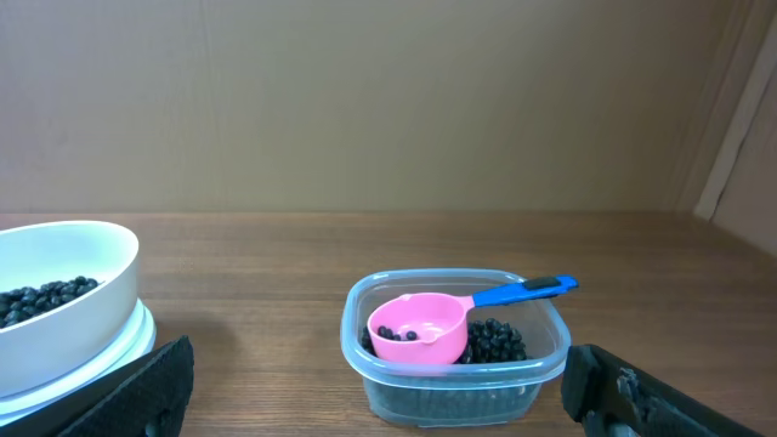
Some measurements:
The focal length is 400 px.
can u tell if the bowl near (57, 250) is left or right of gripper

Aligning the TCP with the bowl near (57, 250) requires a shift to the left.

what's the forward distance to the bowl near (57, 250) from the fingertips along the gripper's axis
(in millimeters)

Along the gripper's pointing direction, the bowl near (57, 250) lies ahead of the fingertips by 235 millimeters.

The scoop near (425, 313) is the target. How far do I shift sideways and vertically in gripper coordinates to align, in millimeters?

To center the scoop near (425, 313) on the tool axis, the gripper moves 31 millimeters right and 127 millimeters down.

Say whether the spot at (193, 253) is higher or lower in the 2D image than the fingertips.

The spot at (193, 253) is higher in the 2D image.

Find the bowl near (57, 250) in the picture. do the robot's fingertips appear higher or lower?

The robot's fingertips are lower in the picture.

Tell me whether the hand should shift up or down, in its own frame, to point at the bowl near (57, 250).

To aim directly at the bowl near (57, 250), the end effector must shift, in its own frame, down.

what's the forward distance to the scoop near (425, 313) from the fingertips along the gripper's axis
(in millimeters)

Measured along the approach axis, the fingertips are short of the scoop near (425, 313) by 180 millimeters.

